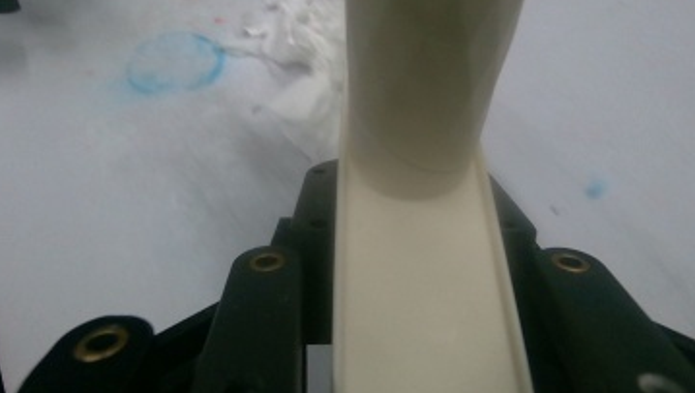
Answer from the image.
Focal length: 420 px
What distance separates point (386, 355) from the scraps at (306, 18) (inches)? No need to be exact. 8 in.
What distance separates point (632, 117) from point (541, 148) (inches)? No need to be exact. 2 in.
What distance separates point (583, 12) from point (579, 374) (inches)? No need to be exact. 10 in.
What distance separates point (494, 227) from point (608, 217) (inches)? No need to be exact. 5 in.
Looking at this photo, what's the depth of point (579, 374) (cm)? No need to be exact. 5 cm.
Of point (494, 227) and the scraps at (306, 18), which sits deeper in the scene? The scraps at (306, 18).
